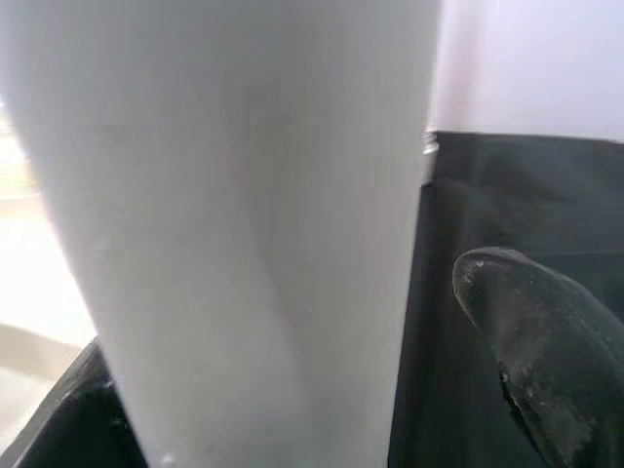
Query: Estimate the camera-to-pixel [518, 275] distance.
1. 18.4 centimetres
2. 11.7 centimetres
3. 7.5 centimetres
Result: 3
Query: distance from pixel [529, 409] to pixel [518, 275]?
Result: 2.4 centimetres
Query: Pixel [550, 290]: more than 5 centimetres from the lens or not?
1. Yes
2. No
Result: 1
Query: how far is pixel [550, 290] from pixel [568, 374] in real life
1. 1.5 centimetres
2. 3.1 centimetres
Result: 1
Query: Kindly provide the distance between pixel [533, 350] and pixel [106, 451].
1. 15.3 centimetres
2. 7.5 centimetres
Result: 2
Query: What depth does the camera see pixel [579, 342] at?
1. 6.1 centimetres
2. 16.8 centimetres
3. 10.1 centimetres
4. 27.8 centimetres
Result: 1
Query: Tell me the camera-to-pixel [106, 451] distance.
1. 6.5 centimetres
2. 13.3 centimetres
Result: 1
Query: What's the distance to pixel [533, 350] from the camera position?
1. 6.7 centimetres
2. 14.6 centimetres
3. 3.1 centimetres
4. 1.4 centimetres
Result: 1
